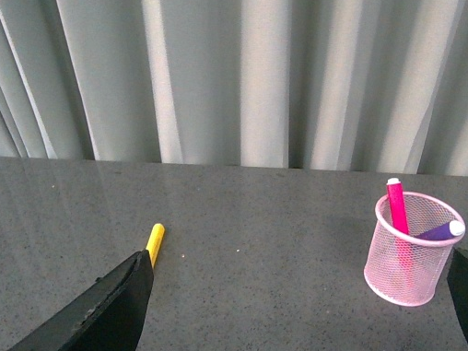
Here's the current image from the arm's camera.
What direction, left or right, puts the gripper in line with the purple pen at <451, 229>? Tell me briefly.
Confirmed: right.

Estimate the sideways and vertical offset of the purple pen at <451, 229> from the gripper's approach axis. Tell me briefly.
You'd move 184 millimetres right and 155 millimetres down.

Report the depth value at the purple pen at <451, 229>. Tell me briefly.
I'd say 372 millimetres.

